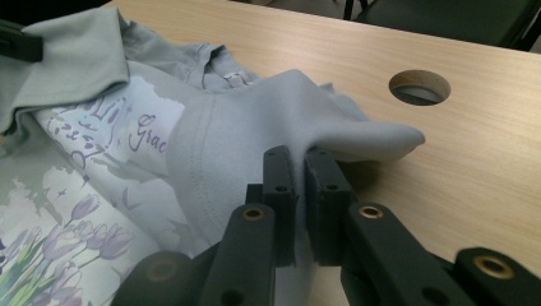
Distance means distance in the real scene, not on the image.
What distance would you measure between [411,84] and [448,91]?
0.105 feet

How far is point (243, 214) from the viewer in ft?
0.233

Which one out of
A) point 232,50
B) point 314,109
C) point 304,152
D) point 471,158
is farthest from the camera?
point 232,50

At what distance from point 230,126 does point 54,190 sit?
0.169m

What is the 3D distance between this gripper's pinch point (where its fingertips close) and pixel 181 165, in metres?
0.070

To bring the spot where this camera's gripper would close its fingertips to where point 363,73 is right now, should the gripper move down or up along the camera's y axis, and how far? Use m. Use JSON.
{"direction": "up", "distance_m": 0.082}

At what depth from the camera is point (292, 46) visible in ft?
1.028

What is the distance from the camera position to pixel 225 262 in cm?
5.6

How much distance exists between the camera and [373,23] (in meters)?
0.754

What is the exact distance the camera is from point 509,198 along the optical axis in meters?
0.169

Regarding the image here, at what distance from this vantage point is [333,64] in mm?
280

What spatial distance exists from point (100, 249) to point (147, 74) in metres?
0.131

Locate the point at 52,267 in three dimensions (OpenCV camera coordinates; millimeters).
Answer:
(-141, 75, 179)

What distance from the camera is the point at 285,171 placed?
0.291 ft

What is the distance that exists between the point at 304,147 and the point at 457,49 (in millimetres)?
247

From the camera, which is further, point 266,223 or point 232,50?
point 232,50

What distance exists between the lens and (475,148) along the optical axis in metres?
0.195

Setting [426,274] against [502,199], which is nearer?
[426,274]

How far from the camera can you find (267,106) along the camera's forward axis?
14.4 cm

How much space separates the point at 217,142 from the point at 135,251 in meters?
0.095

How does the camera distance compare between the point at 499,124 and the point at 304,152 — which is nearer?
the point at 304,152

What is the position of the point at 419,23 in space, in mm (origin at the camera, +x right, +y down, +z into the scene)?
(388, -336, 716)

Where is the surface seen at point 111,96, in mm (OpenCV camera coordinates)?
(-128, -45, 223)

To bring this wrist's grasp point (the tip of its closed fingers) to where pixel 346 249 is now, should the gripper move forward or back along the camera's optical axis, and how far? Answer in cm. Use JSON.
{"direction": "back", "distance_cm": 3.5}

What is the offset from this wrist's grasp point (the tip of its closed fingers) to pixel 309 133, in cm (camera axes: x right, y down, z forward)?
(0.7, -1.5, 0.3)

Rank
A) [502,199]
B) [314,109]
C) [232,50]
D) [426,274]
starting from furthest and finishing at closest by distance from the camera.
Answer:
1. [232,50]
2. [502,199]
3. [314,109]
4. [426,274]

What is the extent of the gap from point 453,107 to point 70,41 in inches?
13.24
